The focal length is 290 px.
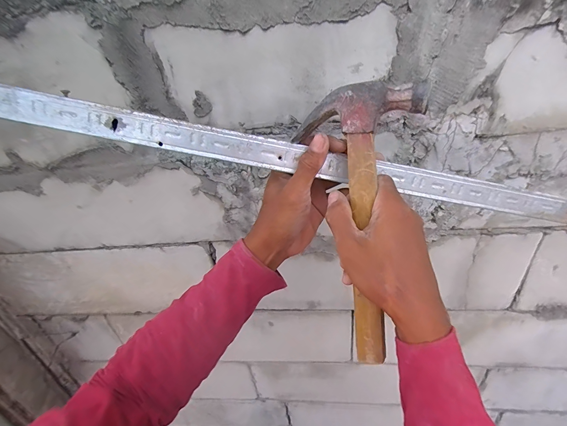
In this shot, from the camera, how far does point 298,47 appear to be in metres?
0.377

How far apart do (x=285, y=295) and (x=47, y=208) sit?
49.5 cm

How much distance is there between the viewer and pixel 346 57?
0.380 metres

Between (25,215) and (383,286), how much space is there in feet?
2.207

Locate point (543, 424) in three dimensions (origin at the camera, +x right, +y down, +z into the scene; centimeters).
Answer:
(73.8, 59.9, 82.8)

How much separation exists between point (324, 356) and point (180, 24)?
761 millimetres

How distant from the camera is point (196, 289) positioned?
0.336m

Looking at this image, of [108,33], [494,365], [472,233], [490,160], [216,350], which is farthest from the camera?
[494,365]

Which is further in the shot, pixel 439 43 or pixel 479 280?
pixel 479 280

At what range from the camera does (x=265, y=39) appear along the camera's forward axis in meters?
0.376

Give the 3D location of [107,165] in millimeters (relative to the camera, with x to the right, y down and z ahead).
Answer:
(-294, -80, 489)

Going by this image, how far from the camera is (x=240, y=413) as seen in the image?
0.939 meters

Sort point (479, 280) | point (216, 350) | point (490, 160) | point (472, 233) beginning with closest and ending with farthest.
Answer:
point (216, 350) → point (490, 160) → point (472, 233) → point (479, 280)

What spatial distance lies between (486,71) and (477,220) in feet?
0.803

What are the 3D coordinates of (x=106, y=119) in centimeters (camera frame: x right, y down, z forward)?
(-16.9, -8.9, 27.9)

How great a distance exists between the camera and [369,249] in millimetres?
248

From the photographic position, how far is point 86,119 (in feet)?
0.918

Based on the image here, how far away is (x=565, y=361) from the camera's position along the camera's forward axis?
677mm

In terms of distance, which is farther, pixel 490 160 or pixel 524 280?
pixel 524 280

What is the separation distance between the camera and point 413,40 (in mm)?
363

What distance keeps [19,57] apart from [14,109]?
0.256 m

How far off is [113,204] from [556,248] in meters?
0.803

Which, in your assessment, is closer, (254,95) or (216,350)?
(216,350)
